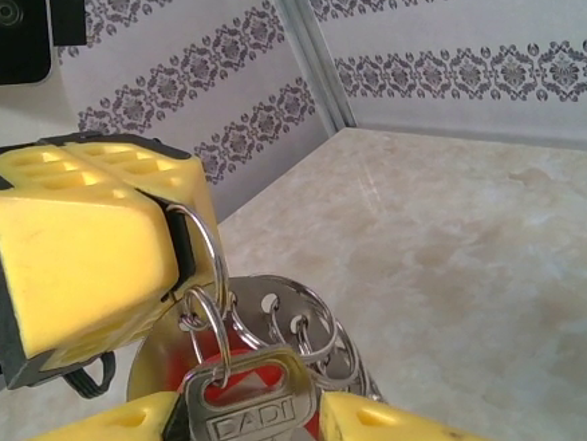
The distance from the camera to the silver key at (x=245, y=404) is 113 millimeters.
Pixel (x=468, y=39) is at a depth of 654 millimeters.
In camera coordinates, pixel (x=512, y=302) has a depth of 454 millimeters.
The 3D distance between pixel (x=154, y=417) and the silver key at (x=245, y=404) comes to 37 millimeters.
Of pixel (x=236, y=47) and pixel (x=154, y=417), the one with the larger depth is pixel (x=236, y=47).
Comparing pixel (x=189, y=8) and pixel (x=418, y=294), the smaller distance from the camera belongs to pixel (x=418, y=294).
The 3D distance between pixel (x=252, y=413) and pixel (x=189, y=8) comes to 741 millimeters.
